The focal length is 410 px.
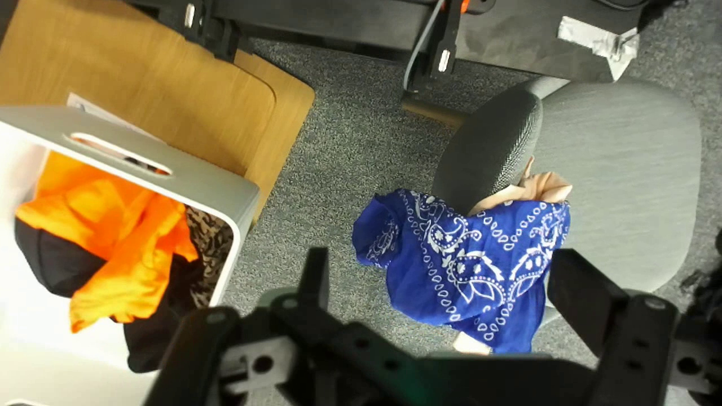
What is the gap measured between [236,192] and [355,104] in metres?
0.81

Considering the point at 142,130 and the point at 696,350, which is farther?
the point at 142,130

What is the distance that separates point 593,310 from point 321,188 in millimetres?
1162

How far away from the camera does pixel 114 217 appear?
474 millimetres

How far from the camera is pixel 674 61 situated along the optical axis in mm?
1184

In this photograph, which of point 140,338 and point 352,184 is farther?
point 352,184

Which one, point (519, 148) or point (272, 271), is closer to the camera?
point (519, 148)

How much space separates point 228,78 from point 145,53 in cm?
10.4

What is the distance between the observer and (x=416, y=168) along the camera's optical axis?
4.123ft

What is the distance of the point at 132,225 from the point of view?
452mm

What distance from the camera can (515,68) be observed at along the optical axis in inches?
16.56

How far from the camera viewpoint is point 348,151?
48.86 inches

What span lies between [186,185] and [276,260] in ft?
3.13

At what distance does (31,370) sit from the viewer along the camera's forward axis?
0.56 meters

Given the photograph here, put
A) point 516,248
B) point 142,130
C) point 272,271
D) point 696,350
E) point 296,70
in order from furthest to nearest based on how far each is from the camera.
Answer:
point 272,271 → point 296,70 → point 142,130 → point 516,248 → point 696,350

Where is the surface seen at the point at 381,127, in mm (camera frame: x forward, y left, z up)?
(1221, -56, 231)

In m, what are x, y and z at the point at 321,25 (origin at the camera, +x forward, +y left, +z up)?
(0.408, 0.040, 0.177)

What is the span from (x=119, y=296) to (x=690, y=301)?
166.0 cm

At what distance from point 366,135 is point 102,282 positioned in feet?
2.90

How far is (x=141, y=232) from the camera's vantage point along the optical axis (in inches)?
17.44

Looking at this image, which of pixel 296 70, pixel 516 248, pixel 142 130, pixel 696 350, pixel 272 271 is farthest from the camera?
pixel 272 271

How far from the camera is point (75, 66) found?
0.51m

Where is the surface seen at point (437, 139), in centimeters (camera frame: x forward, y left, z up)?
(123.5, -22.3, 19.7)
